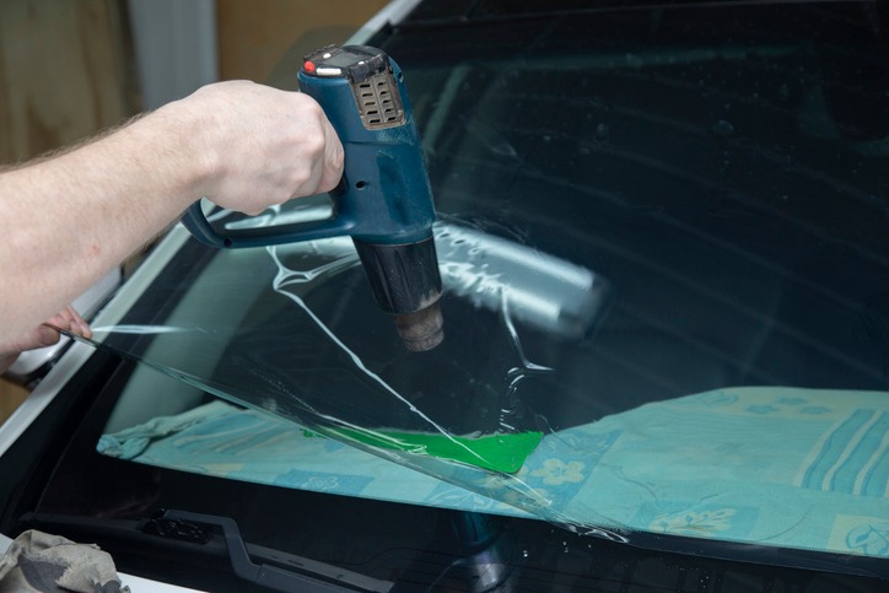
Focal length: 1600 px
Query: More than 0.66 metres between the camera and the metal heat gun barrel @ x=370, y=188? Return a boolean.
Result: True
Query: Judging from the image, how far is the metal heat gun barrel @ x=370, y=188 from the green squeegee @ x=452, y=446?
Result: They're about 0.21 metres apart.
Query: how far away is the heat gun handle @ x=268, y=232 from the camera in this shot
Result: 1.30 metres, roughly.
Query: What's the distance from my viewpoint to the green squeegee @ x=452, y=446?
Result: I'd say 1.24 metres.
Query: what is distance of the point at x=718, y=393 to the camera
Result: Estimated at 1.25 metres.
